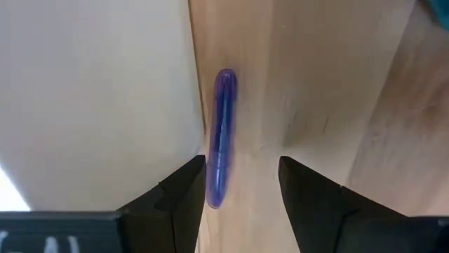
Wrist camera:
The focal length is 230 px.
Question: How far should the jaws open to grab the slim purple plastic marker @ 220,137?
Answer: 1.1 cm

Question: distance camera the slim purple plastic marker @ 220,137
[A] 12.1 cm [B] 23.6 cm
Answer: A

